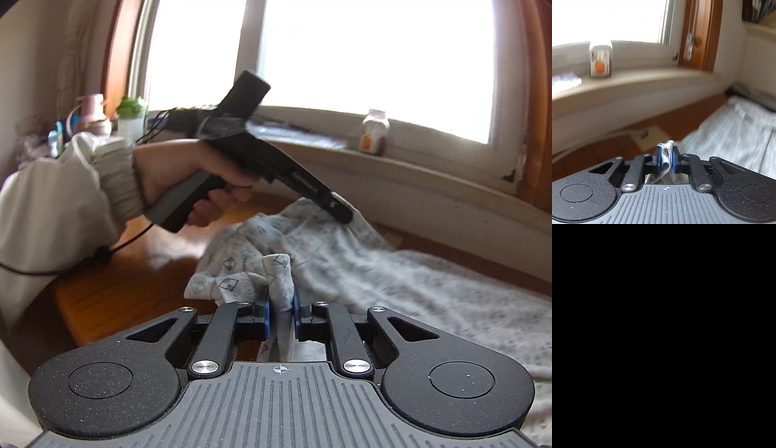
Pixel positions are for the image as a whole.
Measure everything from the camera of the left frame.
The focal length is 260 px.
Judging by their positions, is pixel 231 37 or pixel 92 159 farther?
pixel 231 37

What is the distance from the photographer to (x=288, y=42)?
0.523 m

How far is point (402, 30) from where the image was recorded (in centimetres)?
38.3

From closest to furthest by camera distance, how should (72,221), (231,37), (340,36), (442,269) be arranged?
(72,221) < (442,269) < (340,36) < (231,37)

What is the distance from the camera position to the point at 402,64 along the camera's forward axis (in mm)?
418

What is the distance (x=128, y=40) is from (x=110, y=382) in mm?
1310

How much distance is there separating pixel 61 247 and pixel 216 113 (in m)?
0.202

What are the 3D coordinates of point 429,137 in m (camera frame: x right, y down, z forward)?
(0.290, -0.186, 0.425)

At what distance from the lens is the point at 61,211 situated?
17.5cm

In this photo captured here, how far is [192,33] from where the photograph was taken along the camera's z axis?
669mm

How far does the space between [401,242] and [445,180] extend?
0.393ft

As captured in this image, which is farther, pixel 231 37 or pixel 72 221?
pixel 231 37

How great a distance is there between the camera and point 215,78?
675 mm

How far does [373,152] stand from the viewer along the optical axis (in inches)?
16.57

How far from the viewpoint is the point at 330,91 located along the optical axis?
0.522 meters

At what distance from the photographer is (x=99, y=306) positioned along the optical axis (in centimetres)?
17.0

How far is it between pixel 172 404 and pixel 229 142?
8.51 inches

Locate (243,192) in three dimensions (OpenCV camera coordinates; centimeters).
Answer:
(-4.0, -4.1, 26.4)

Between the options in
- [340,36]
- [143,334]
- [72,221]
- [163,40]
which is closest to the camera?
[143,334]

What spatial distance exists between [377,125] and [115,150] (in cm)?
40.2

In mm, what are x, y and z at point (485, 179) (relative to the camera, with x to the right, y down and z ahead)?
(399, -104, 384)

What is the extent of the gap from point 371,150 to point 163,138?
52.5cm

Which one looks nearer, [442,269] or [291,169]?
[291,169]
